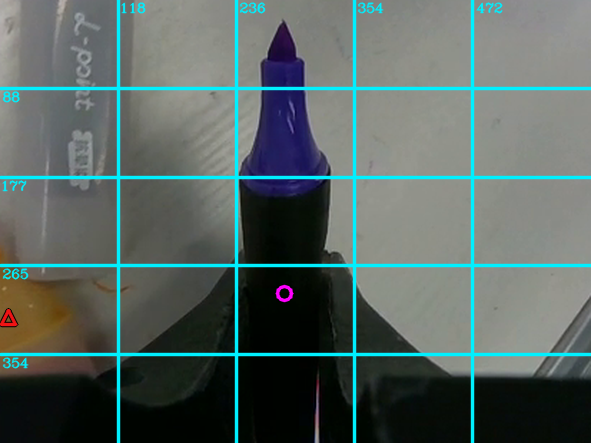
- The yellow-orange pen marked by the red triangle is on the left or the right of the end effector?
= left
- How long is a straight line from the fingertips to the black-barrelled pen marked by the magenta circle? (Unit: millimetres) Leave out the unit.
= 39
